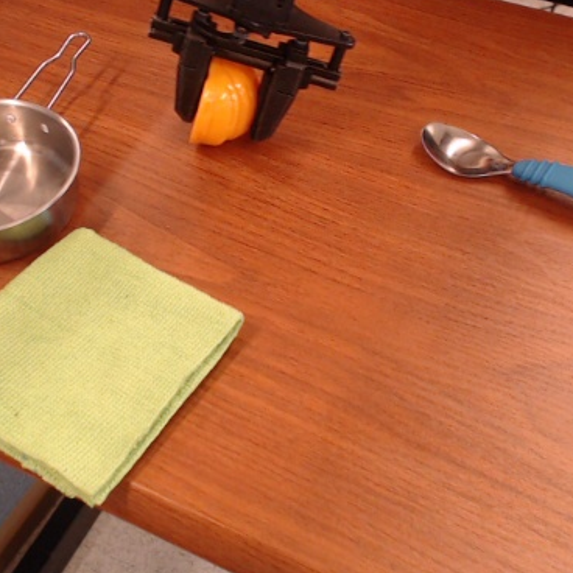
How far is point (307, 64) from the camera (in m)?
0.477
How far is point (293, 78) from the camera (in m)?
0.479
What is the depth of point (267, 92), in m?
0.506
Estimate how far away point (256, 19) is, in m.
0.464
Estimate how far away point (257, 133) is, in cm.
50.1
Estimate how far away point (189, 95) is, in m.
0.487
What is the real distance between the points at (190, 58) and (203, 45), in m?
0.010
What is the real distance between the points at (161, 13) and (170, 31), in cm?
1.0
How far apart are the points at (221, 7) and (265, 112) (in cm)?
6.0
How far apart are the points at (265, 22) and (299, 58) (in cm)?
2.7
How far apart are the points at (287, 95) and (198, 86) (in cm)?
4.6
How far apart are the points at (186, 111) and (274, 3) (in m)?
0.075
